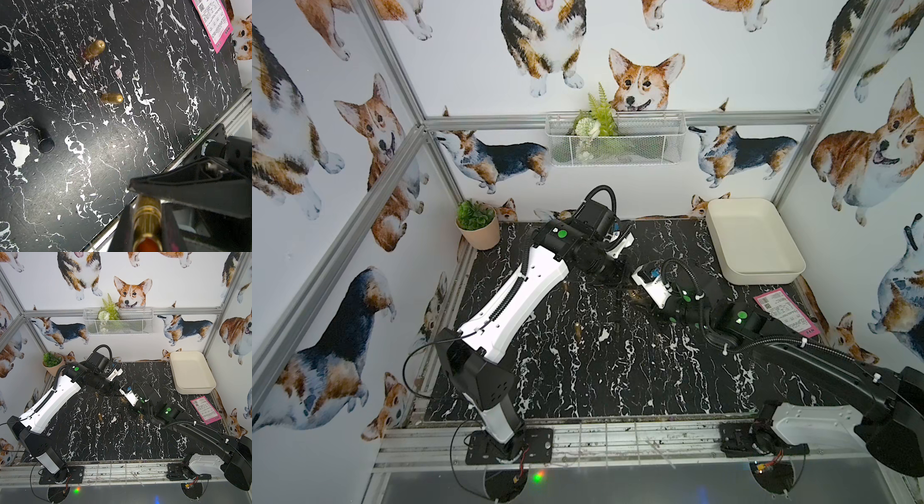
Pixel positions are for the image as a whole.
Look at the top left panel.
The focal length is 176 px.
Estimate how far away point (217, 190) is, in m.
0.112
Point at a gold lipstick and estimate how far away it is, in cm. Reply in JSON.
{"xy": [147, 223], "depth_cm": 8.0}
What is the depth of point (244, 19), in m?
0.571
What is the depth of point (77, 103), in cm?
32.5
